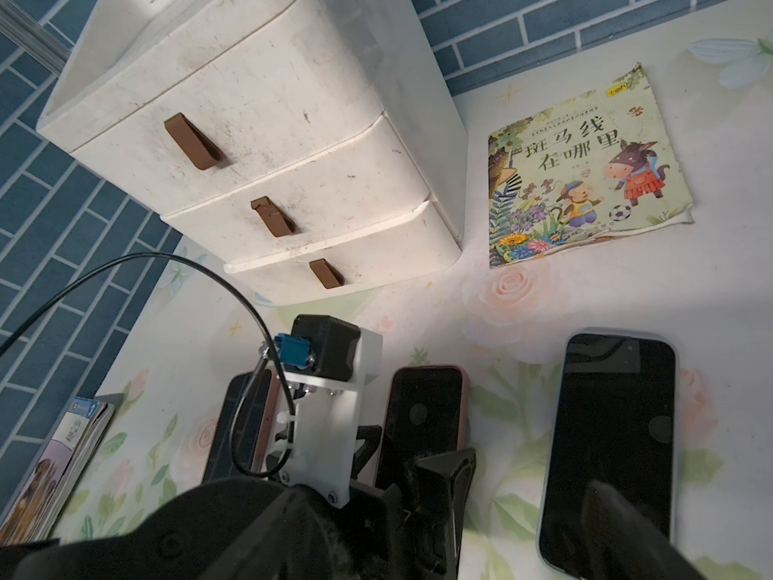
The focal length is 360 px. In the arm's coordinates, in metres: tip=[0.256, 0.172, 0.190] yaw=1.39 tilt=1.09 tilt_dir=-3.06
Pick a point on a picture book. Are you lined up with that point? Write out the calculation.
Picture book: at (583, 162)
Going straight down, the gripper lands at: (558, 528)
Gap right in the picture ≈ 0.074 m
Gap up in the picture ≈ 0.295 m
Picture right, in the arm's axes = (cos(yaw), sin(yaw)) = (cos(1.39), sin(1.39)) = (0.180, 0.984)
Picture up, in the arm's axes = (-sin(yaw), cos(yaw)) = (-0.984, 0.180)
Move = gap right * picture right + gap up * picture up = 0.074 * (0.180, 0.984) + 0.295 * (-0.984, 0.180) = (-0.277, 0.126) m
Goal = tip + move = (0.256, 0.172) + (-0.277, 0.126) = (-0.021, 0.298) m
Length of the move = sqrt((-0.277)^2 + 0.126^2) = 0.304 m
Lined up (within 0.02 m)? 0.304 >= 0.02, so no
